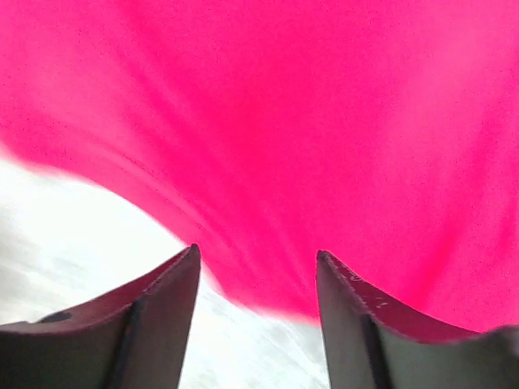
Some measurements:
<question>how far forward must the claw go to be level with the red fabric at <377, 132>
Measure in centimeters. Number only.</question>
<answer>11</answer>
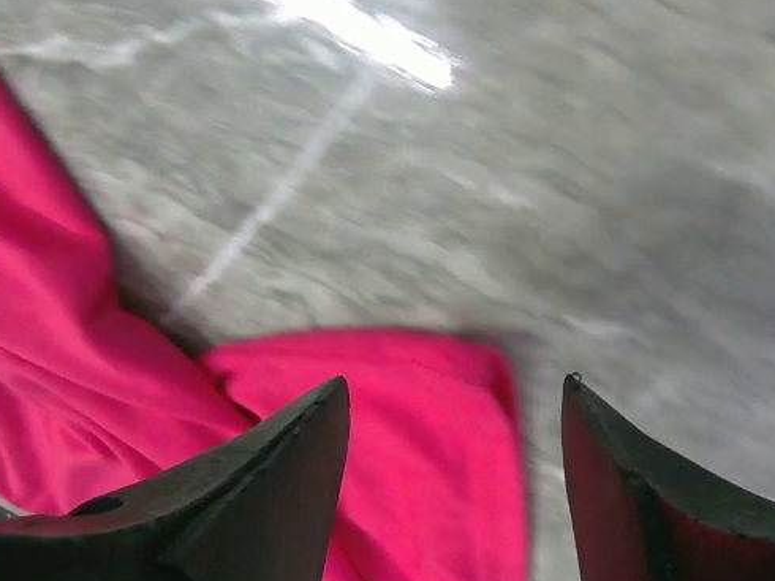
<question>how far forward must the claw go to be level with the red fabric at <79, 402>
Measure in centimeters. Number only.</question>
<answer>5</answer>
